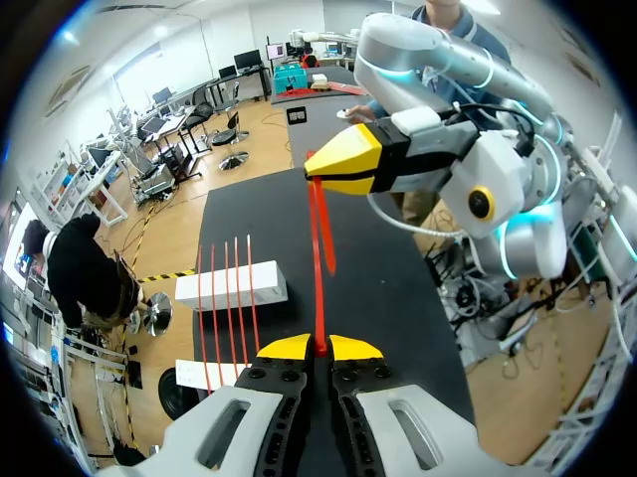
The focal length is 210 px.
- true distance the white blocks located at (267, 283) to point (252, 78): 4.70 m.
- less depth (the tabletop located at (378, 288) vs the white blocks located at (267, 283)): The white blocks.
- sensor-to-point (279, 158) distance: 2.20 m.
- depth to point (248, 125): 2.83 m.
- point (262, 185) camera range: 0.78 m.
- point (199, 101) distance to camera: 1.95 m.
